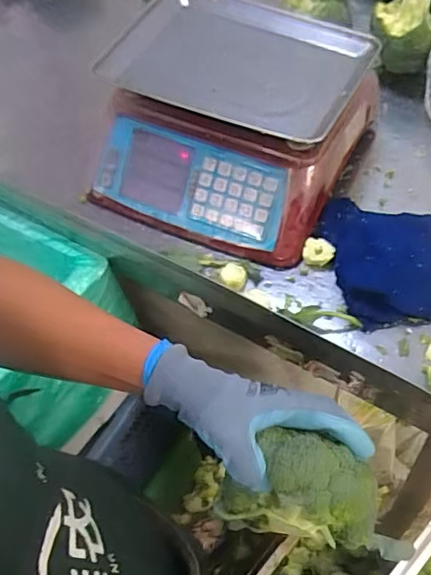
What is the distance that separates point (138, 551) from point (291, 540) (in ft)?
1.98

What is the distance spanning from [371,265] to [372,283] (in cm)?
2.6

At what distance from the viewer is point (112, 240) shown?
2.453 ft

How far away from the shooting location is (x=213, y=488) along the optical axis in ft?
4.18

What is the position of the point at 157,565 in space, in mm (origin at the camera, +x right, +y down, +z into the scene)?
(-58, 257, 438)

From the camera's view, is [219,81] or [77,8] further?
[77,8]

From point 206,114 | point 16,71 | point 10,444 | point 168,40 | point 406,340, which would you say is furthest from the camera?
point 16,71

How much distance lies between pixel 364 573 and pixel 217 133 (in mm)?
808

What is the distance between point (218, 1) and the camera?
90.0 centimetres

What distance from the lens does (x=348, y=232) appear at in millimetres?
705

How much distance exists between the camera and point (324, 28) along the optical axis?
2.729 feet

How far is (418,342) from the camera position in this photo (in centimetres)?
59.8

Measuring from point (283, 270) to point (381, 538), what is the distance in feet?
1.26

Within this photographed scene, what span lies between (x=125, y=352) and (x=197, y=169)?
392mm

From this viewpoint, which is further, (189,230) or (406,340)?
(189,230)

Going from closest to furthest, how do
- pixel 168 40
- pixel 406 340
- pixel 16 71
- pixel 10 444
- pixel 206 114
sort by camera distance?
1. pixel 10 444
2. pixel 406 340
3. pixel 206 114
4. pixel 168 40
5. pixel 16 71

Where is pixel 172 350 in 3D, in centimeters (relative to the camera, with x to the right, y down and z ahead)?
(-3.1, 5.5, 42.0)

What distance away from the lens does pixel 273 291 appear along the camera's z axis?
2.237 ft

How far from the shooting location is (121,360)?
41.7cm

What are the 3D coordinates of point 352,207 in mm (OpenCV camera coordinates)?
(197, -103, 742)

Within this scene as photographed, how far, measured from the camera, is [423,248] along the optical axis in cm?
65.6

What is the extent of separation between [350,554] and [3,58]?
109.7cm

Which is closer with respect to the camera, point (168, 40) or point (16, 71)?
point (168, 40)
